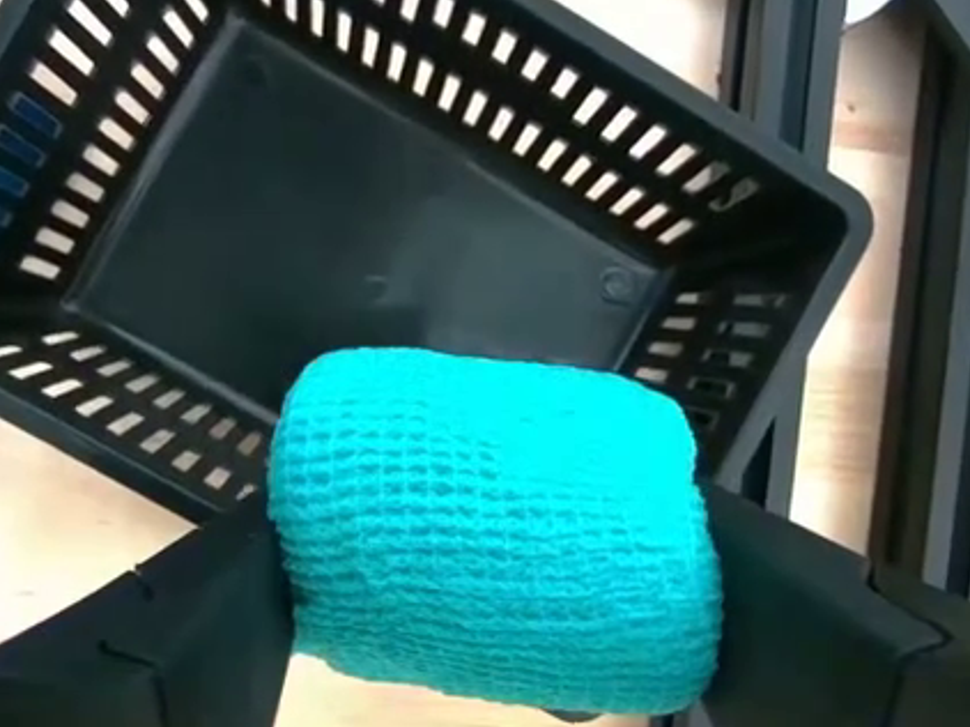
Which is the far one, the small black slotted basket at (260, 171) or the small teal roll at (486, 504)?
small black slotted basket
